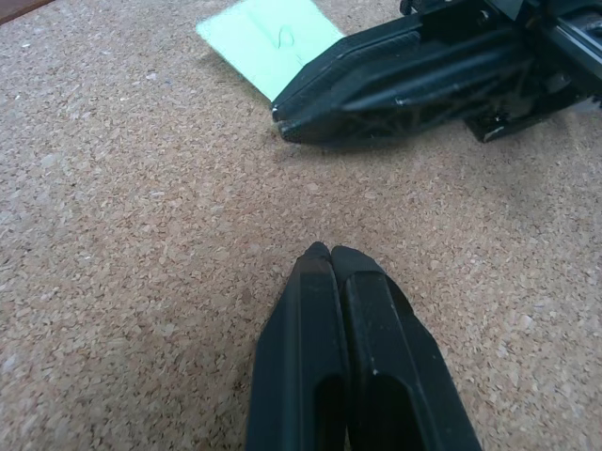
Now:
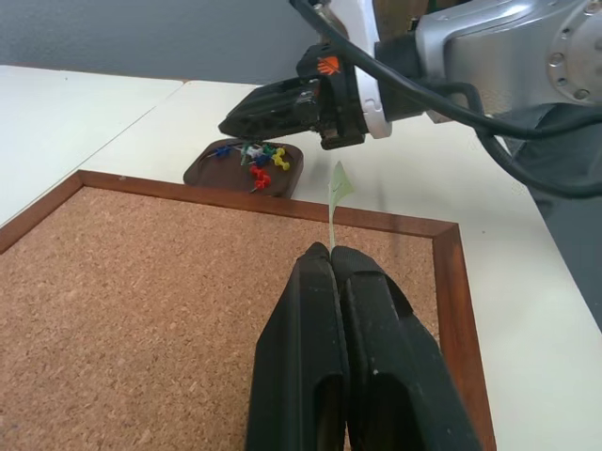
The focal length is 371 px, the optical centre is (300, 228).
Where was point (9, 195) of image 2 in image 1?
out of view
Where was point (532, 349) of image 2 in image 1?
out of view
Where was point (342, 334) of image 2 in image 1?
on the gripper
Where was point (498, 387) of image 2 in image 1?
out of view
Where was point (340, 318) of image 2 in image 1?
on the gripper
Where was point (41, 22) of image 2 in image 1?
out of view
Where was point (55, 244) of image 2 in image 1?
out of view
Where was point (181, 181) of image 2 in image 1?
out of view
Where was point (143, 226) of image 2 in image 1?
out of view
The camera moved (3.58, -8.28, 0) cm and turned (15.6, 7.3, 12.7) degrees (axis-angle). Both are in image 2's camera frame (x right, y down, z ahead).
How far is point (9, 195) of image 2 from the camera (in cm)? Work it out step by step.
Match in image 1: out of view, so can't triangulate
Depth by eye ≈ 28.4 cm
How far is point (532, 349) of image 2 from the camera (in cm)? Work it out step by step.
Match in image 1: out of view, so can't triangulate
Depth by eye ≈ 18.3 cm
